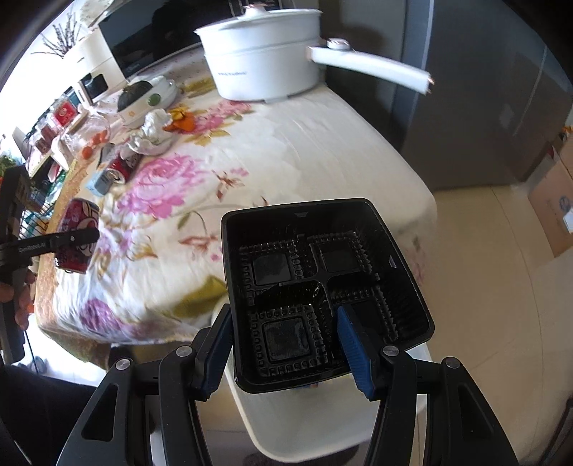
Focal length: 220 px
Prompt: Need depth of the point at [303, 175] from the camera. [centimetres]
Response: Approx. 25.0 centimetres

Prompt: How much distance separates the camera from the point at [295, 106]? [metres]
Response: Approx. 0.323 metres

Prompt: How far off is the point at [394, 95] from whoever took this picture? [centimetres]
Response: Approx. 32.6 centimetres

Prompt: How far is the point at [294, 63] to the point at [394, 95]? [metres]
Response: Approx. 0.213 metres

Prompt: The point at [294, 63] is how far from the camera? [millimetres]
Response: Approx. 270 millimetres

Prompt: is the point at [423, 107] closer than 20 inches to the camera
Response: Yes

